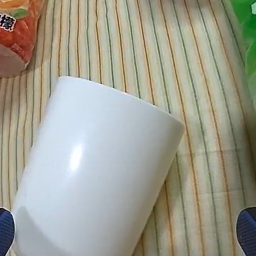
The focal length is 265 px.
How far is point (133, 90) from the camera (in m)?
0.183
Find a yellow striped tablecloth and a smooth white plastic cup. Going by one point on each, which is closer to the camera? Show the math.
Yellow striped tablecloth: pixel (217, 192), depth ≈ 14.8 cm
Smooth white plastic cup: pixel (95, 179), depth ≈ 10.7 cm
Depths: 10.7 < 14.8
Answer: smooth white plastic cup
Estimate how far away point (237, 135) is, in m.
0.151
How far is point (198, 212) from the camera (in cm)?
15.0
